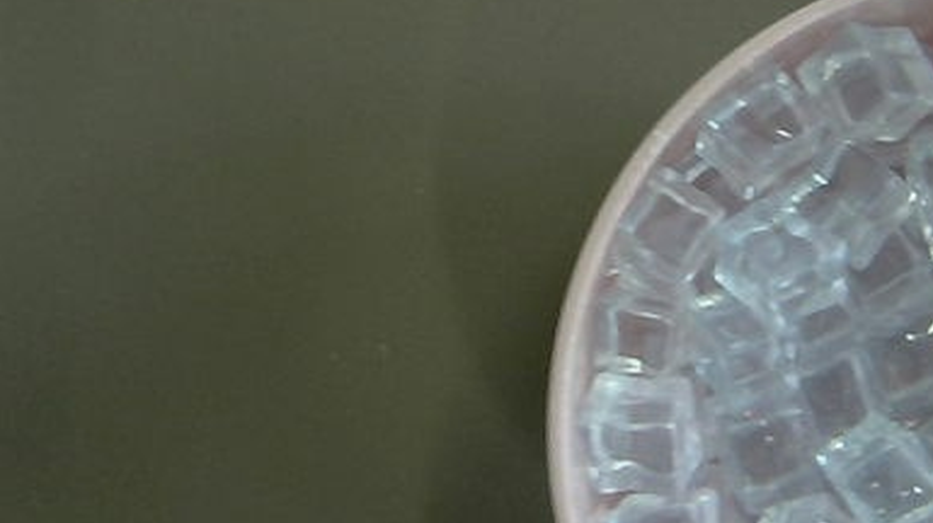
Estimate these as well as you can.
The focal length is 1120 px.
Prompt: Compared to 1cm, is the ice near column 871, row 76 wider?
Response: yes

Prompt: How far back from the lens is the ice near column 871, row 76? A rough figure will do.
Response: ~25cm

